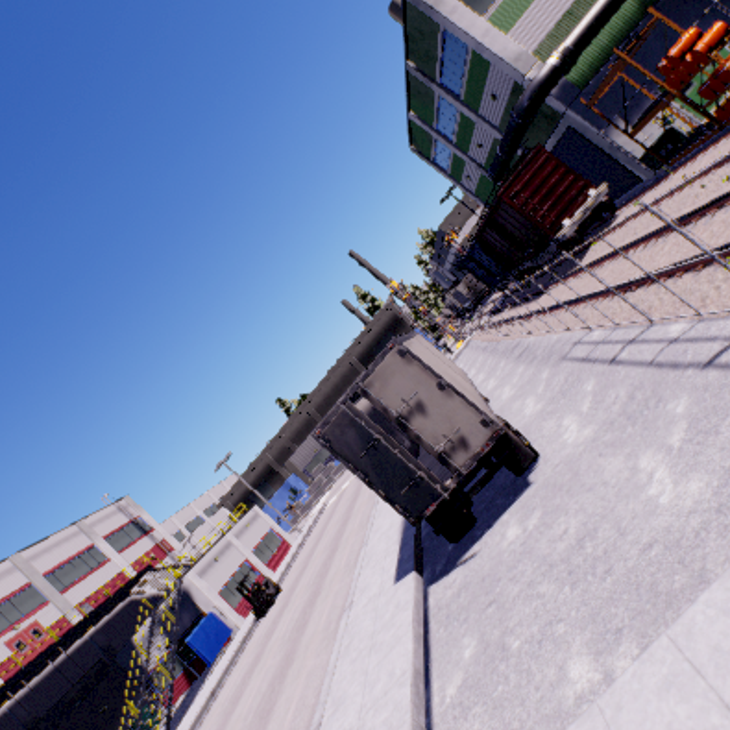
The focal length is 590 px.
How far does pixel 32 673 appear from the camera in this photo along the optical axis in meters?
32.8

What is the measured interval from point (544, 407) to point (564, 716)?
406 inches

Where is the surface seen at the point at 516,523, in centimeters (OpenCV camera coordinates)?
(275, 295, 1137)

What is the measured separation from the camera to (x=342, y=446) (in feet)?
40.1

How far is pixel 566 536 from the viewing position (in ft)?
30.2

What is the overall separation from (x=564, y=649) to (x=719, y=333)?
512 cm

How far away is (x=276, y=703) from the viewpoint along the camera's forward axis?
15890mm

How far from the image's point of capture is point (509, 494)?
13.0 metres

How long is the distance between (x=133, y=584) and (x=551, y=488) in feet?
139

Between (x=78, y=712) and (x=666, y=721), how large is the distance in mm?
39501

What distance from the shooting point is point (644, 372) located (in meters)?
10.9

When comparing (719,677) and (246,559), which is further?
(246,559)

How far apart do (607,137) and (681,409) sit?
77.0 feet

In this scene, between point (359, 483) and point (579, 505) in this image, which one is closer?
point (579, 505)

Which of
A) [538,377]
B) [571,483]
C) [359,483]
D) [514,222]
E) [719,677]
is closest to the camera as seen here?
[719,677]

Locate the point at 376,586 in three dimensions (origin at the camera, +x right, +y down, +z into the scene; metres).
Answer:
(0.19, 5.46, 14.77)

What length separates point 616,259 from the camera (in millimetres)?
19722

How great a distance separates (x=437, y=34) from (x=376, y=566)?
89.8 feet

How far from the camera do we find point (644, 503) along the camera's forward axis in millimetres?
7993

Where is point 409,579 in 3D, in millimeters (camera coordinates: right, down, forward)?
(866, 4539, 12758)

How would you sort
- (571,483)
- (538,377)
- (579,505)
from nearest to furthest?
1. (579,505)
2. (571,483)
3. (538,377)

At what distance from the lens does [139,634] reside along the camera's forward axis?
127 ft

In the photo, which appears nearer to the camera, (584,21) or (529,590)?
(529,590)
